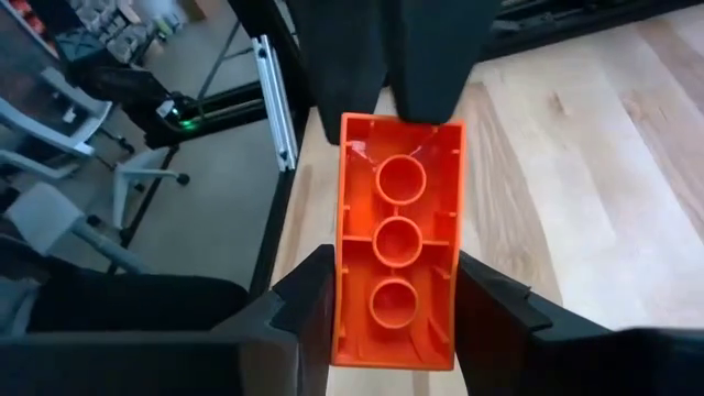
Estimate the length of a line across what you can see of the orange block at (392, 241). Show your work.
Actual span ≈ 3.0 cm
Edges: (337, 239), (459, 245)
Span in the image = √((459 − 337)² + (245 − 239)²) = 122 px
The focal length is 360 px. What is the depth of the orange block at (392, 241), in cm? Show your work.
Distance = focal length × actual span ÷ span in the image = 360 × 3.0 ÷ 122 = 8.9 cm
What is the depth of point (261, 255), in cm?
35.1
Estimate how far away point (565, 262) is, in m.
0.249
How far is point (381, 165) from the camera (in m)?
0.089
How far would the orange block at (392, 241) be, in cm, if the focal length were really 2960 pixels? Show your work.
Distance = focal length × actual span ÷ span in the image = 2960 × 3.0 ÷ 122 = 72.8 cm
